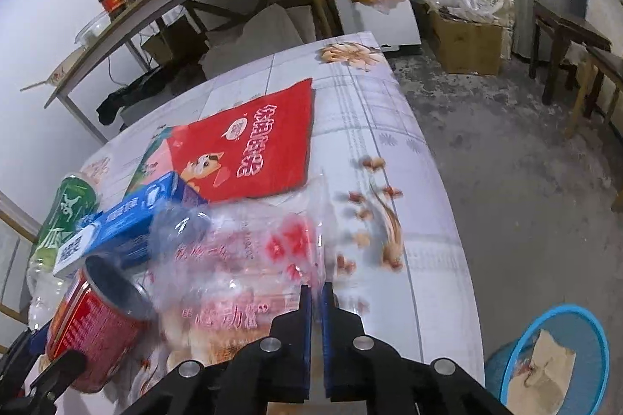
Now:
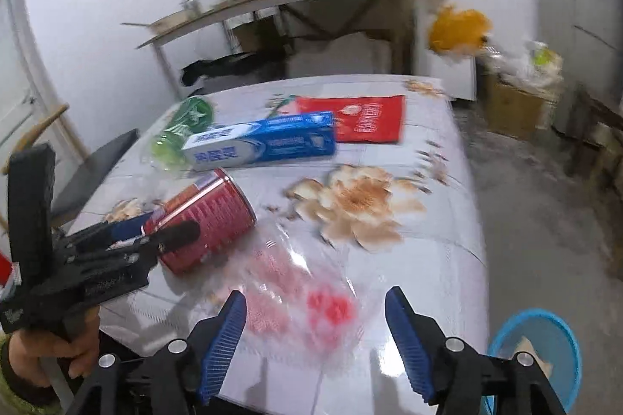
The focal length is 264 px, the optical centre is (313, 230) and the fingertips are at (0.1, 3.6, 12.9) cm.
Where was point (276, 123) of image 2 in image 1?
[112, 219]
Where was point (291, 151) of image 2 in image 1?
[146, 251]
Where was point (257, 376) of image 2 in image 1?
out of view
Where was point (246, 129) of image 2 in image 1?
[90, 235]
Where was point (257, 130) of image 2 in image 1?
[97, 237]
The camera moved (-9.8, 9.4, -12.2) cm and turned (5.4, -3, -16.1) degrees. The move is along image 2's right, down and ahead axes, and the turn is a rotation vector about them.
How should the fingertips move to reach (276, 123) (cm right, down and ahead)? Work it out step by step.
Same point in image 1: (112, 219)
Lens distortion: too large to triangulate
Depth ≈ 29.6 cm
Right of the camera ≈ -4.4 cm
Down from the camera ≈ -12.8 cm
From the fingertips = (right, down, depth) − fingertips = (-4.4, -12.8, 29.6) − (0.1, 3.6, 12.9) = (-4.5, -16.4, 16.7) cm
Between the fingers? no
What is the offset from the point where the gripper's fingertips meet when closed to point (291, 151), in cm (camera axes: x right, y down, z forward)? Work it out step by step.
Same point in image 1: (146, 251)
Lens distortion: too large to triangulate
Depth ≈ 31.0 cm
Right of the camera ≈ -2.6 cm
Down from the camera ≈ -9.6 cm
From the fingertips = (right, down, depth) − fingertips = (-2.6, -9.6, 31.0) − (0.1, 3.6, 12.9) = (-2.7, -13.2, 18.1) cm
Between the fingers? no
